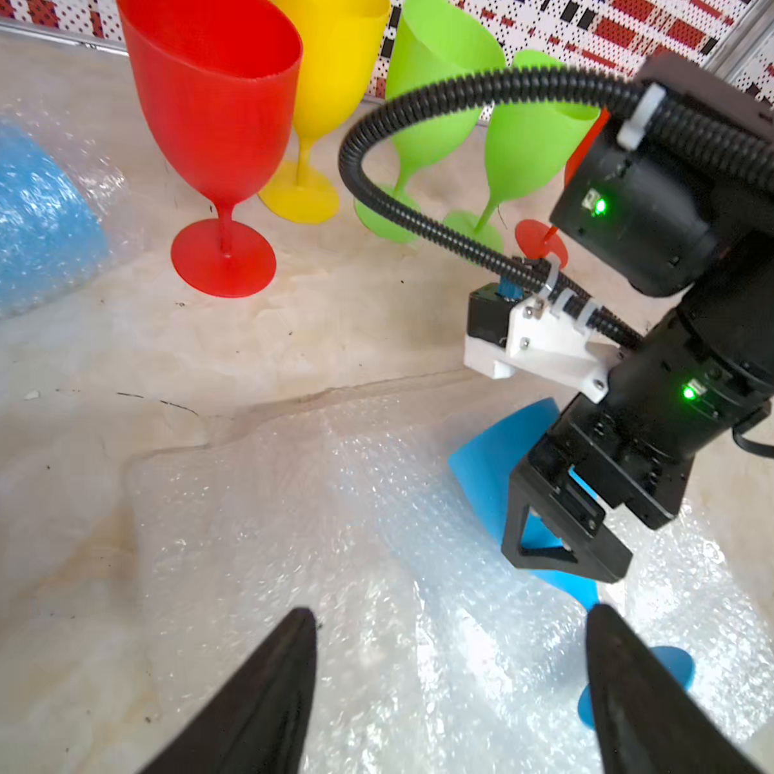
How far must the jaws travel forward to reach the level of the red goblet at (x=216, y=55)? Answer in cm.
Answer:
24.6 cm.
What's the approach-axis offset to the bubble wrap sheet at (x=319, y=514) from the fingertips? Answer in cm.
Answer:
15.8 cm.
Find how much the red goblet at (x=216, y=55) is above or below the end effector axis, per the wrist camera. Answer in cm.
Answer:
13.4 cm up.
Relative to the gripper, how far over to the left or right is the red goblet at (x=216, y=55)? Answer in cm.
Answer:
13.6 cm left.
Would you say the bubble wrap sheet at (x=319, y=514) is left or right of the gripper?
Answer:
Left.
